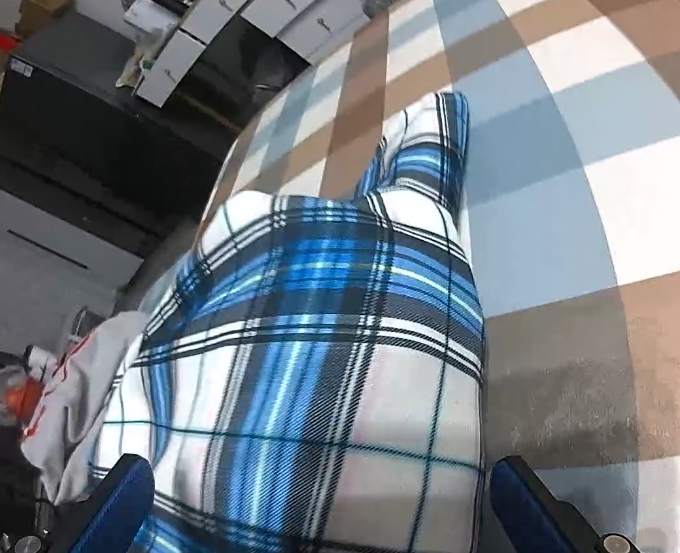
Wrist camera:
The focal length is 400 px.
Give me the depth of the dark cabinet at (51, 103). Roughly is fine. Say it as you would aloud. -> One hundred thirty-seven centimetres.
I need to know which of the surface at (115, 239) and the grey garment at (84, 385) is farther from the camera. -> The surface at (115, 239).
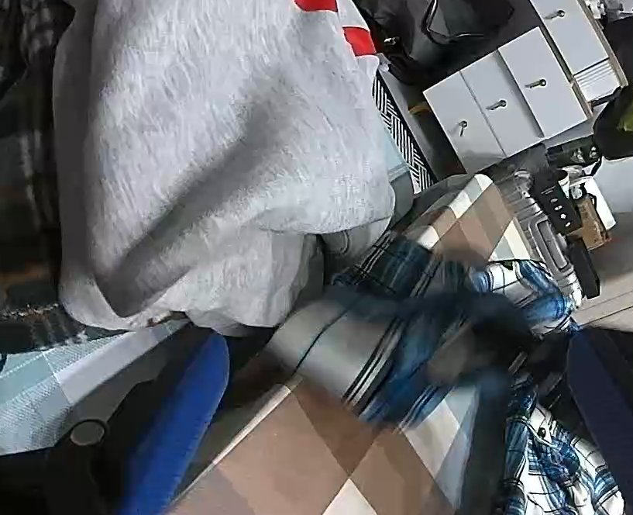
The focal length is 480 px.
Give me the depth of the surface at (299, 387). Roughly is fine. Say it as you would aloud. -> Twenty-six centimetres.
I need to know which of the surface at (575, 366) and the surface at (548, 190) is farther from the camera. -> The surface at (548, 190).
